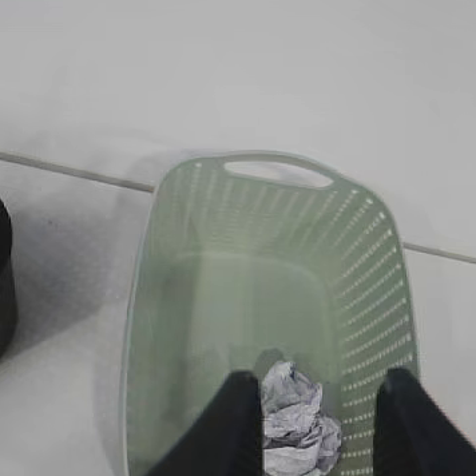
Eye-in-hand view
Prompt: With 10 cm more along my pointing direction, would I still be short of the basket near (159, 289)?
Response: yes

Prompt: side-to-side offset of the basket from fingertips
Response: 9.6 cm to the left

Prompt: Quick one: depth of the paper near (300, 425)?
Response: 36.2 cm

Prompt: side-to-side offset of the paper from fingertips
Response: 0.6 cm to the left

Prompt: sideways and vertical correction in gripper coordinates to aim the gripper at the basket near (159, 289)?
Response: 9.6 cm to the left, then 12.5 cm down

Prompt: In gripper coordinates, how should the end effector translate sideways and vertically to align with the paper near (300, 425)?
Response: 0.6 cm to the left, then 16.4 cm down

